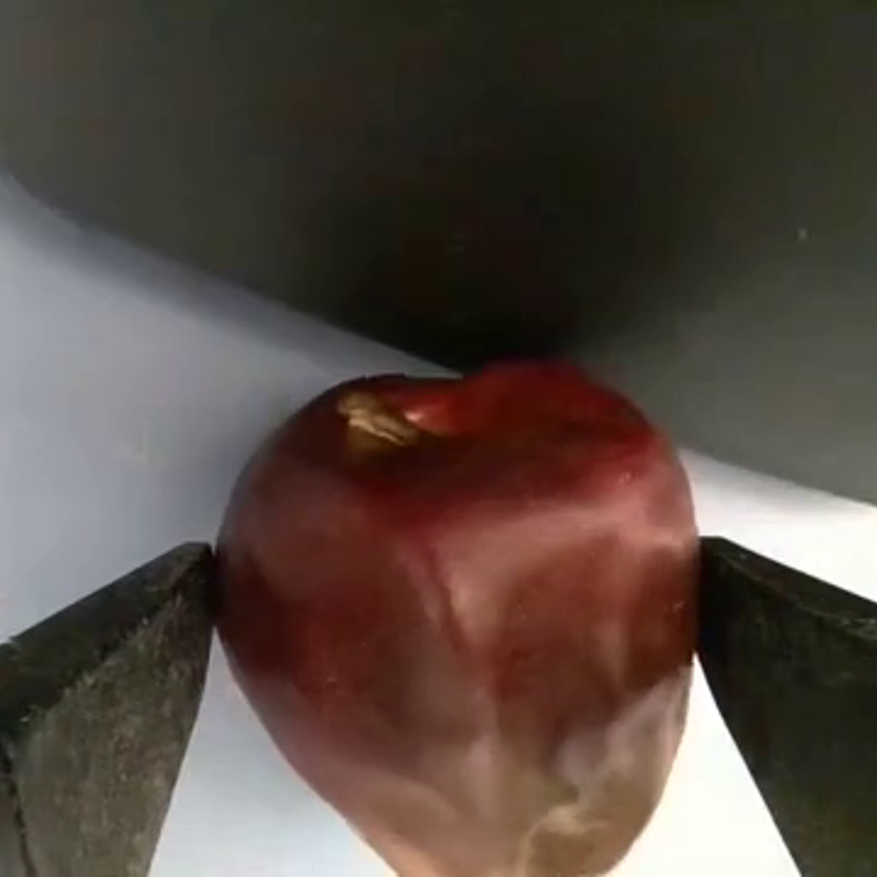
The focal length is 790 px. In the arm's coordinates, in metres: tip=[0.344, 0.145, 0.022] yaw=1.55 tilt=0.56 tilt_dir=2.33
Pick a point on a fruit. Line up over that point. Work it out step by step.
Fruit: at (459, 532)
Spot straight below the gripper: (444, 583)
Offset right in the image: about -0.009 m
Offset up in the image: about 0.009 m
Image right, in the arm's axes = (cos(yaw), sin(yaw)) = (cos(1.55), sin(1.55)) = (0.021, 1.000)
Image up, in the arm's axes = (-sin(yaw), cos(yaw)) = (-1.000, 0.021)
Move = offset right * image right + offset up * image up = -0.009 * (0.021, 1.000) + 0.009 * (-1.000, 0.021) = (-0.009, -0.009) m
New position = tip + move = (0.344, 0.145) + (-0.009, -0.009) = (0.335, 0.136) m
Distance to move = sqrt((-0.009)^2 + (-0.009)^2) = 0.013 m
Already lined up (within 0.02 m)? 0.013 < 0.02, so yes
